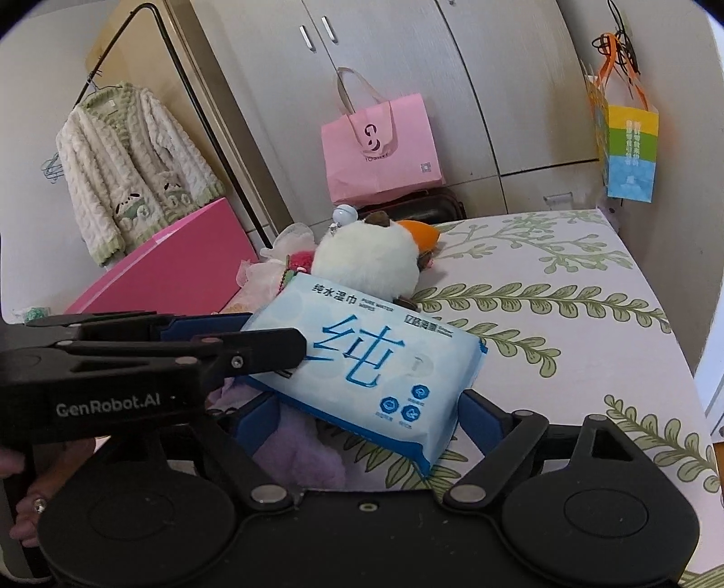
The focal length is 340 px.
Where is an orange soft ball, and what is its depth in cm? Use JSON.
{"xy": [426, 235], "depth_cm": 28.2}
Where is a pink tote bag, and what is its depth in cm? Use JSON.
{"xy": [380, 156], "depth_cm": 81.0}
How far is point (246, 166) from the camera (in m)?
1.156
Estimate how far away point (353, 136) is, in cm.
82.9
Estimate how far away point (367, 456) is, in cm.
15.5
